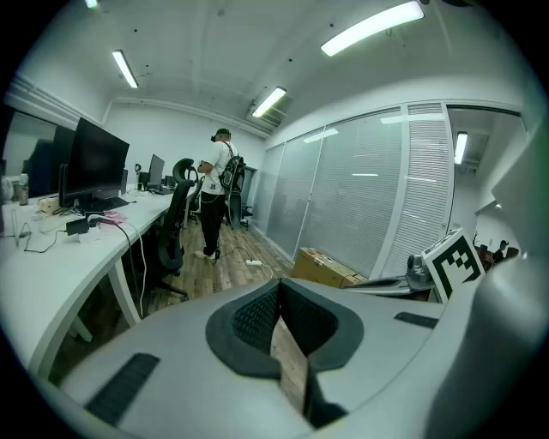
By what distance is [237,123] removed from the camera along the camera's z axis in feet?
9.86

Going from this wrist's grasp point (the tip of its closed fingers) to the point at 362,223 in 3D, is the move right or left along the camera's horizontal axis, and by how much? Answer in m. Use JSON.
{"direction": "right", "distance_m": 0.945}

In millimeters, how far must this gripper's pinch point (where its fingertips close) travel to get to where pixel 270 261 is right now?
2063

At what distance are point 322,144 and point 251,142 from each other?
2.52 m

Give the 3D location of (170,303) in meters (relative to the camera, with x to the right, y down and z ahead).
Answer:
(-0.889, 0.708, 0.795)

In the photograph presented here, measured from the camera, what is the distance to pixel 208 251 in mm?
1633

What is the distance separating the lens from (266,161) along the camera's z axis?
355.2 cm

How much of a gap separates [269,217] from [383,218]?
7.439 ft

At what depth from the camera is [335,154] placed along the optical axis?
1631 mm

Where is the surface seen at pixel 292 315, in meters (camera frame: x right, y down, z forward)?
(0.013, 0.077, 0.089)

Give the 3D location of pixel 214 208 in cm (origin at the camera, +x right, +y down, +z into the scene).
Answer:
(-74.6, -12.8, 149.6)

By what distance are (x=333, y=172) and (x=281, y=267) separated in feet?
5.25

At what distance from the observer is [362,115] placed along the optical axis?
4.078 ft

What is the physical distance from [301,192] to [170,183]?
8.977ft

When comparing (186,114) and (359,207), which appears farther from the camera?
(186,114)

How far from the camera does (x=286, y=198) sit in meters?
2.50

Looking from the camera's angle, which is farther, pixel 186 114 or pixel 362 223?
pixel 186 114

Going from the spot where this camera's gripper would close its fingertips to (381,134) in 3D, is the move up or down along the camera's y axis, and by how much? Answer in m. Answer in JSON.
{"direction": "up", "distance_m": 1.034}

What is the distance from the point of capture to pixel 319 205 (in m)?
1.82

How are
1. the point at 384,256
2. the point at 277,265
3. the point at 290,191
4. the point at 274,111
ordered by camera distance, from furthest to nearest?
the point at 274,111, the point at 290,191, the point at 277,265, the point at 384,256

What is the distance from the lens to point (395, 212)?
38.86 inches

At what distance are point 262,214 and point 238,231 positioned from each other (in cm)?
72.9

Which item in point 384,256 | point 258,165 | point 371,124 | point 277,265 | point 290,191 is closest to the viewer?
point 384,256

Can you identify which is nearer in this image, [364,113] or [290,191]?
[364,113]

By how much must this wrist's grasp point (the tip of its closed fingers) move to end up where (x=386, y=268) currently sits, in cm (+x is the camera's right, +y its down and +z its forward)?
(107.4, 43.4, 88.8)

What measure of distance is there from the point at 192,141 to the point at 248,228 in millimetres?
2797

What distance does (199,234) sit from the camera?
7.456 feet
